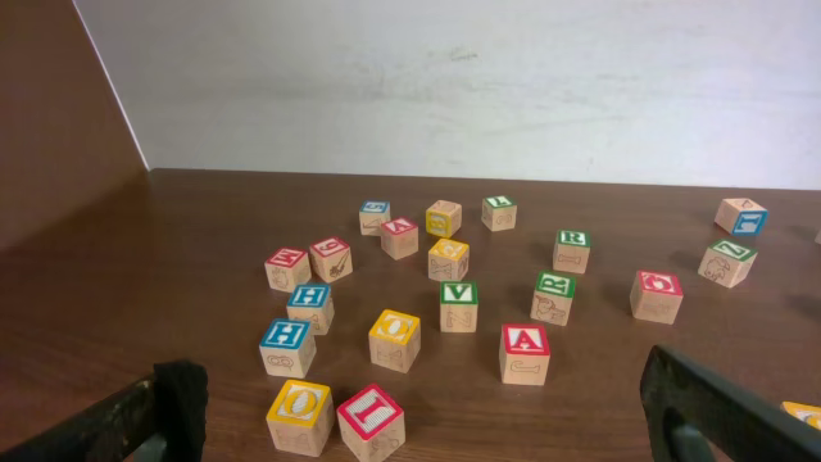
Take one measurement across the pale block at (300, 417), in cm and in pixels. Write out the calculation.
True size ~ 4.0 cm
Edge pixels: (269, 411), (332, 424)
Apparent size = sqrt((332 - 269)**2 + (424 - 411)**2) = 64 px
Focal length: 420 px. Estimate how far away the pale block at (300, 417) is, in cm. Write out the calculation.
Depth = focal length * true size / apparent size = 420 * 4.0 / 64 = 26.2 cm
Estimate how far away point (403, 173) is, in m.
0.643
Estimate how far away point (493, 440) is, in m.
0.263
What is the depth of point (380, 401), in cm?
25.6
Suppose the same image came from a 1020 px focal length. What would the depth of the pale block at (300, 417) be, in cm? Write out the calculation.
Depth = focal length * true size / apparent size = 1020 * 4.0 / 64 = 63.8 cm
